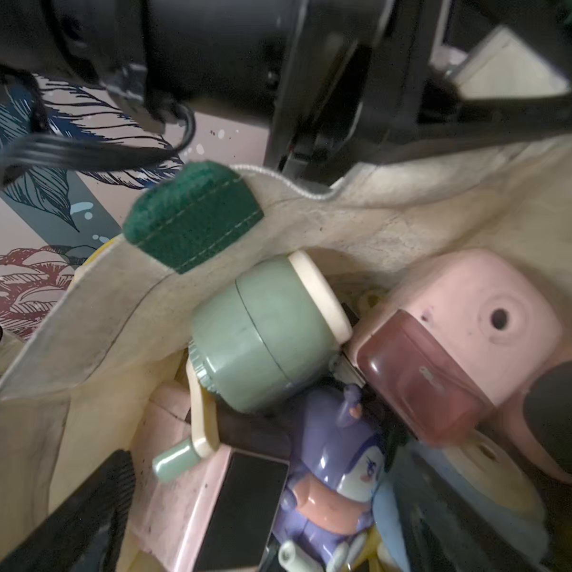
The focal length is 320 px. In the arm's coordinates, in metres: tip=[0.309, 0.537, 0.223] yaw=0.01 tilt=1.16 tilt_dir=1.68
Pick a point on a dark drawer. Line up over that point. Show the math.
Dark drawer: at (244, 513)
Where the gripper would land: (304, 509)
Error right in the picture ≈ -0.025 m
Error up in the picture ≈ -0.004 m
Picture right, in the arm's axes = (cos(yaw), sin(yaw)) = (cos(0.01), sin(0.01)) = (1.000, 0.010)
Picture up, in the arm's axes = (-sin(yaw), cos(yaw)) = (-0.010, 1.000)
Move = error right × picture right + error up × picture up = -0.025 × (1.000, 0.010) + (-0.004) × (-0.010, 1.000) = (-0.025, -0.004) m
New position = tip + move = (0.309, 0.537) + (-0.025, -0.004) = (0.284, 0.533) m
Length of the move = √((-0.025)² + (-0.004)²) = 0.025 m
Lined up to begin with (within 0.02 m)? 0.025 ≥ 0.02, so no
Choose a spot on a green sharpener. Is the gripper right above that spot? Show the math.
Green sharpener: at (264, 341)
Where the gripper would land: (304, 509)
Error right in the picture ≈ -0.005 m
Error up in the picture ≈ 0.049 m
Picture right, in the arm's axes = (cos(yaw), sin(yaw)) = (cos(0.01), sin(0.01)) = (1.000, 0.010)
Picture up, in the arm's axes = (-sin(yaw), cos(yaw)) = (-0.010, 1.000)
Move = error right × picture right + error up × picture up = -0.005 × (1.000, 0.010) + 0.049 × (-0.010, 1.000) = (-0.005, 0.049) m
New position = tip + move = (0.309, 0.537) + (-0.005, 0.049) = (0.304, 0.586) m
Length of the move = √((-0.005)² + 0.049²) = 0.049 m
Lined up (within 0.02 m)? 0.049 ≥ 0.02, so no
